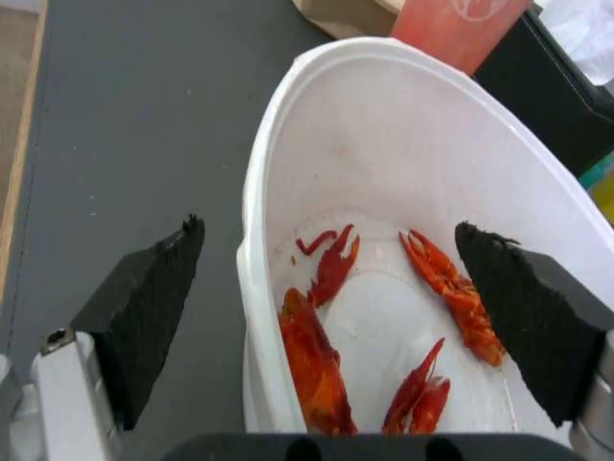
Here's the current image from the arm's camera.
1. Find out if the point at [345, 206] is farther than 10 cm from the camera
Yes
2. what is distance of the point at [348, 152] to the camera
18.6 cm
3. distance camera the point at [537, 180]
18.3 cm
4. The point at [193, 403] vs the point at [357, 31], which is nearer the lens?
The point at [193, 403]
5. What distance is the point at [343, 278] from the camera at?
20.0 cm
